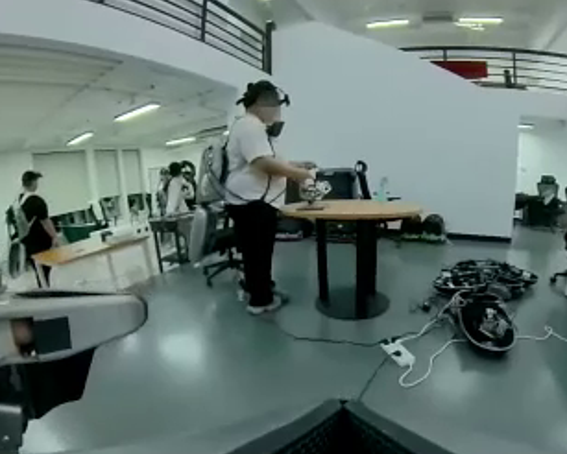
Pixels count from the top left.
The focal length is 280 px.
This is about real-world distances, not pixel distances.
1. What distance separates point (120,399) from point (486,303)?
About 2.06 m.
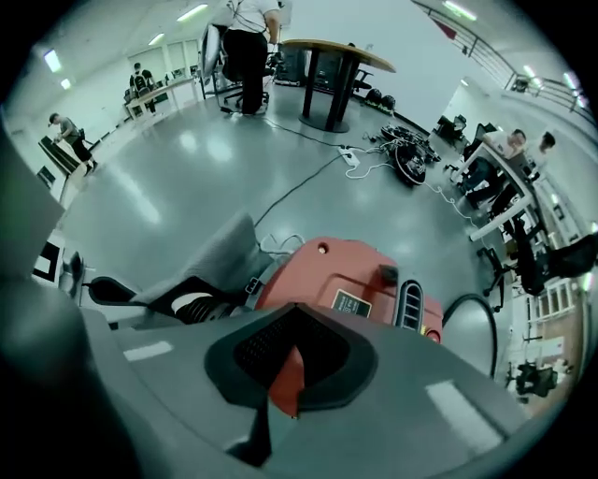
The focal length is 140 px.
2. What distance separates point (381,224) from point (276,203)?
About 0.57 m.
